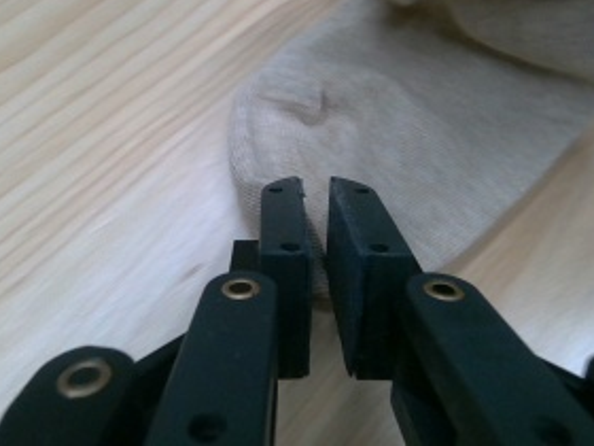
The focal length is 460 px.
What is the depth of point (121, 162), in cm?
13.1
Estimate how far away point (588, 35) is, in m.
0.114
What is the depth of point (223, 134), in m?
0.130
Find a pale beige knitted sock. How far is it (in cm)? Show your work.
Position in the image: (429, 98)
Opposite edges: (296, 38), (589, 118)
Apparent size = sqrt((589 - 296)^2 + (118 - 38)^2) = 304 px
True size: about 8.2 cm
Depth = focal length * true size / apparent size = 460 * 8.2 / 304 = 12.4 cm
